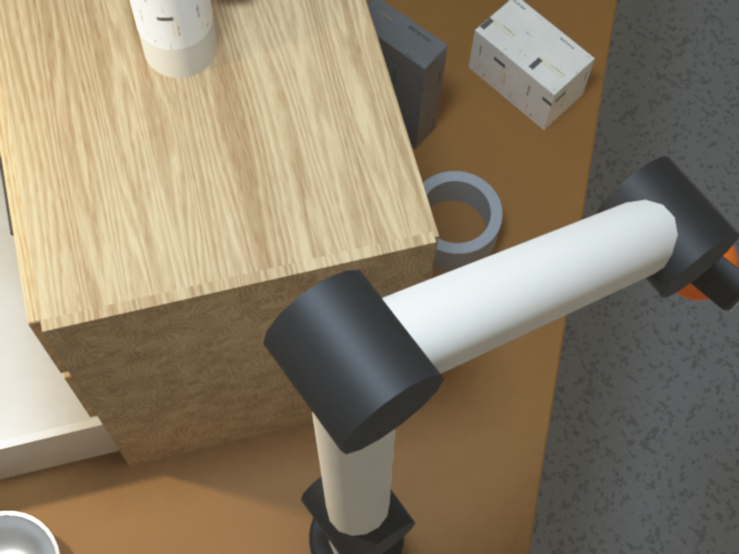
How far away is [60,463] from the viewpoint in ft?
4.04

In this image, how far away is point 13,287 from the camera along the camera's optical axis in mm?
1311

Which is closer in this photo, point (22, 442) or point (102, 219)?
point (102, 219)

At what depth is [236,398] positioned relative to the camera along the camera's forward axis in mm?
1139

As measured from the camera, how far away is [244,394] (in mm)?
1134

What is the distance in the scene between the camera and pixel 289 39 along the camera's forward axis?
3.250ft

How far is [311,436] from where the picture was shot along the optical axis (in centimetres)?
126.5

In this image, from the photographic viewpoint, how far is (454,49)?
1.46 meters

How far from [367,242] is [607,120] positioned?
5.575 feet

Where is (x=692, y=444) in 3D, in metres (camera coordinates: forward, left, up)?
(2.246, -0.601, -0.312)

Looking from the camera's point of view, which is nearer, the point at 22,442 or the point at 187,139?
the point at 187,139

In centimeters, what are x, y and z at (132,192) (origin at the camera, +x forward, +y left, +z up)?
(93.2, 18.3, 6.5)

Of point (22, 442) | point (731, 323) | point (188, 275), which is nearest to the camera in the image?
point (188, 275)

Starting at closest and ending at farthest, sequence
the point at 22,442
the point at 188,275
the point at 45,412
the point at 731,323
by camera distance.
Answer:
1. the point at 188,275
2. the point at 22,442
3. the point at 45,412
4. the point at 731,323

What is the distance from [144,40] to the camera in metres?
0.94

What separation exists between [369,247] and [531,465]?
0.44 m

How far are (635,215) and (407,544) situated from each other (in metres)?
0.51

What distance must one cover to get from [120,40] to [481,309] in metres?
0.43

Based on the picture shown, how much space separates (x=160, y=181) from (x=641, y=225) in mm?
367

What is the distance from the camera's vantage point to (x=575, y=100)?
1431 mm

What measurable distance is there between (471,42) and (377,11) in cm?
22.3

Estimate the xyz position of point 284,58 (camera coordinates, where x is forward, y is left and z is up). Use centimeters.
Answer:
(98.3, 7.0, 17.8)
